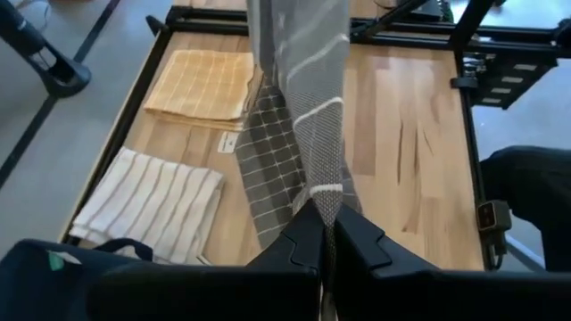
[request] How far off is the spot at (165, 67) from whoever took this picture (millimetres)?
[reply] The camera is 687 millimetres from the spot at (165, 67).
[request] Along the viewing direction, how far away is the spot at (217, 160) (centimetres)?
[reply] 59.6 centimetres from the camera.
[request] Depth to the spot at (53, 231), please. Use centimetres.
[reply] It's 133.5 centimetres away.
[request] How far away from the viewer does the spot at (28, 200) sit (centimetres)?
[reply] I'd estimate 141.1 centimetres.
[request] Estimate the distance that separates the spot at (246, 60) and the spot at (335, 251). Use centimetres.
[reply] Just about 68.0 centimetres.
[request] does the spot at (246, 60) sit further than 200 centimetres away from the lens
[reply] no
